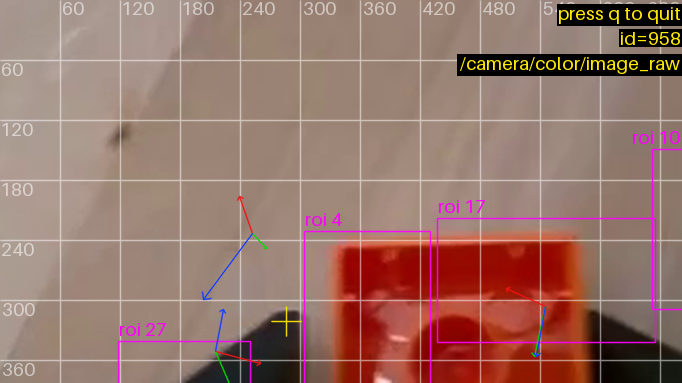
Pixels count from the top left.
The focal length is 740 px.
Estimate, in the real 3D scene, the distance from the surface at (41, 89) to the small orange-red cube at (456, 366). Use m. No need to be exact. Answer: 0.09
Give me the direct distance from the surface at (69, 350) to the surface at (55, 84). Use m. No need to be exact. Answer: 0.05
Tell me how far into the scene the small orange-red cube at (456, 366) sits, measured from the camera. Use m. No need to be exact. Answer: 0.09
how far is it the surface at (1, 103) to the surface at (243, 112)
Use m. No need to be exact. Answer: 0.05
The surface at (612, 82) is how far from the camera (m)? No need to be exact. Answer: 0.12
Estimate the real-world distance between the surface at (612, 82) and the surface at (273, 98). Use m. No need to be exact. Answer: 0.06
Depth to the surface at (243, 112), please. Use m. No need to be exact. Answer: 0.13
